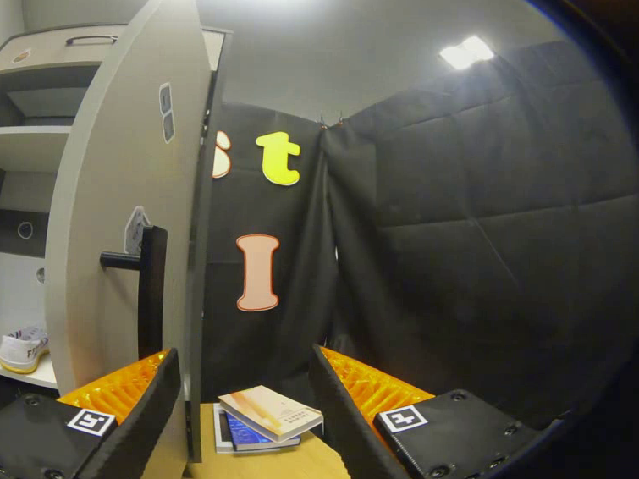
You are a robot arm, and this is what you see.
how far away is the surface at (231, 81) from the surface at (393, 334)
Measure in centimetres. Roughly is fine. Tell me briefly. Around 128 centimetres.
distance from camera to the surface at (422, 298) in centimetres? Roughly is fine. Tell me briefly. I'd estimate 72 centimetres.
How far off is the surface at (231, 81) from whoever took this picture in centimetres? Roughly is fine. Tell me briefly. 95 centimetres.
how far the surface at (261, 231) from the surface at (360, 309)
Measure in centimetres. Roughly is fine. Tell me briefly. Approximately 47 centimetres.
